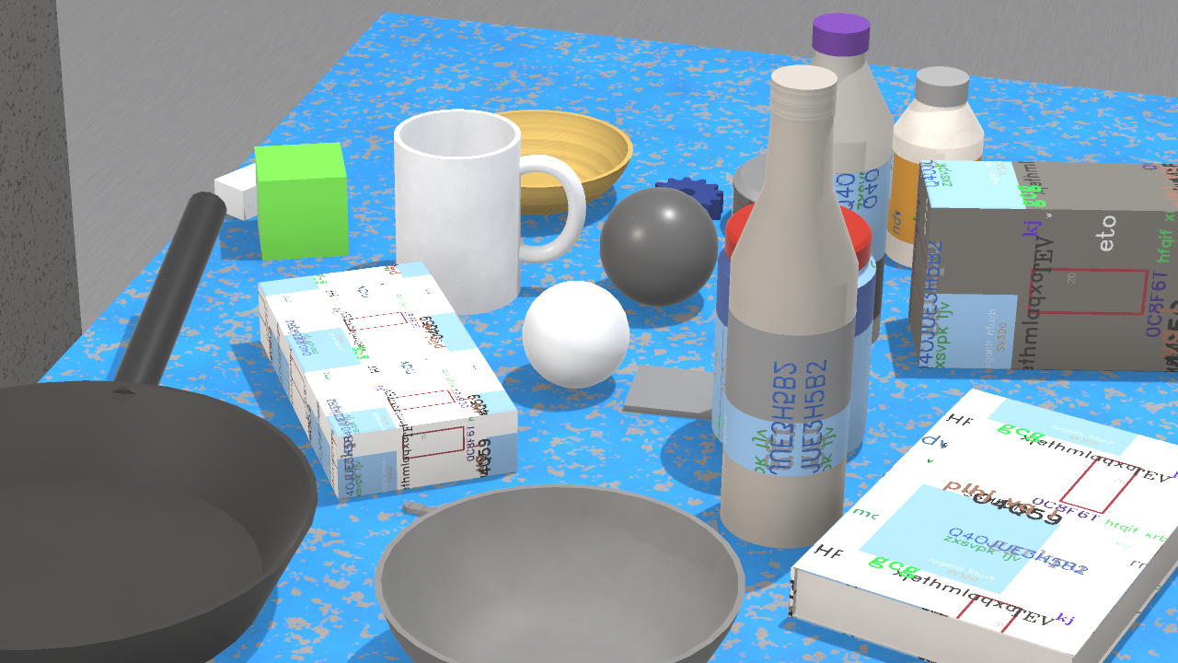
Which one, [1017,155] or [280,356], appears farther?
[1017,155]

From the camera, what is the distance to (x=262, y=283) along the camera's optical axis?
150.2 cm

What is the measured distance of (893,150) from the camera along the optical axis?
5.252ft

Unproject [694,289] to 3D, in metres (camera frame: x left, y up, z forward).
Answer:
(-0.059, 0.023, 1.545)

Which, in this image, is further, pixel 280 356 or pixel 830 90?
pixel 280 356

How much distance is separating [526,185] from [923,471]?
37.6 cm

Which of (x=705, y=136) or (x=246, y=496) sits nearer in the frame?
(x=246, y=496)

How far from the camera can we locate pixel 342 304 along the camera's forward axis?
1.480 metres

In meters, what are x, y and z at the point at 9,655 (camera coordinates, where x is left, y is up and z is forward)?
(0.245, -0.137, 1.174)

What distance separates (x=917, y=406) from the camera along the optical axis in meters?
1.465

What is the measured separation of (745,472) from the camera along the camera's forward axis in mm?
1326

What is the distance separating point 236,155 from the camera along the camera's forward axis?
3.237 m

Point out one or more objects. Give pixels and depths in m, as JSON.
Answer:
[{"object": "box", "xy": [386, 379], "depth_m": 1.406}]

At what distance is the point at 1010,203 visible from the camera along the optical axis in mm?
1464

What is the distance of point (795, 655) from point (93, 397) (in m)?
0.379

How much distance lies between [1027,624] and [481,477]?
0.301 m

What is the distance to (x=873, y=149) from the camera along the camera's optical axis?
4.813 ft

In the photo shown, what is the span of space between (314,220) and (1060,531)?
1.674 ft
